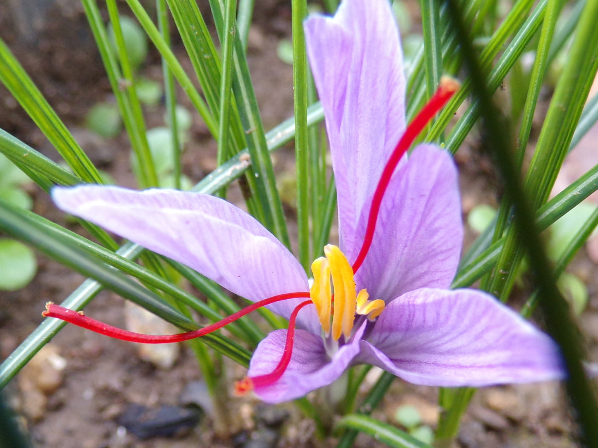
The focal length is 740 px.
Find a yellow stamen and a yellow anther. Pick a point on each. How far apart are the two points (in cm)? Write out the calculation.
Yellow stamen: pixel (341, 294), depth ≈ 10.0 cm
Yellow anther: pixel (341, 292), depth ≈ 10.0 cm
Offset across the image ≈ 0.0 cm
Depth offset = 10.0 − 10.0 = 0.0 cm
Total distance = √(offset across the image² + depth offset²) = √(0.0² + 0.0²) = 0.0 cm
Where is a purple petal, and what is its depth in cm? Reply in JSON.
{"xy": [197, 239], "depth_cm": 9.0}
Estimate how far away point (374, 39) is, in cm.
9.9
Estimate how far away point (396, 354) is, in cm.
10.6
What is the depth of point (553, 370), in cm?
7.9
